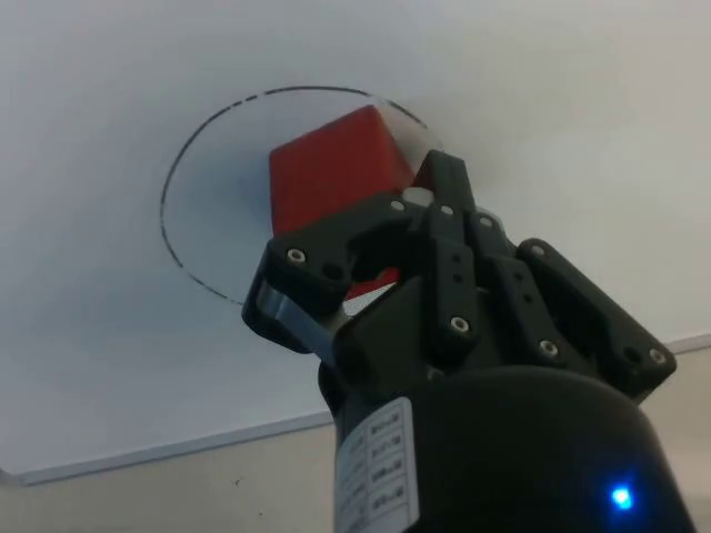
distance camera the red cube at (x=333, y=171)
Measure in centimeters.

It's about 25.2 centimeters away.

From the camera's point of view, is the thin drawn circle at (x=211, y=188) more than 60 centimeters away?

nope

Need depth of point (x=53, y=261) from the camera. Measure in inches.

It's roughly 12.5 inches from the lens.

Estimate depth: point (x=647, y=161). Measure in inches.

12.2 inches from the camera.

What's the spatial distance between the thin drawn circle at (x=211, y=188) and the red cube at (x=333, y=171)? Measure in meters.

It's about 0.068 meters.

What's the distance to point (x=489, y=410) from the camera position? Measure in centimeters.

About 11.0 centimeters.

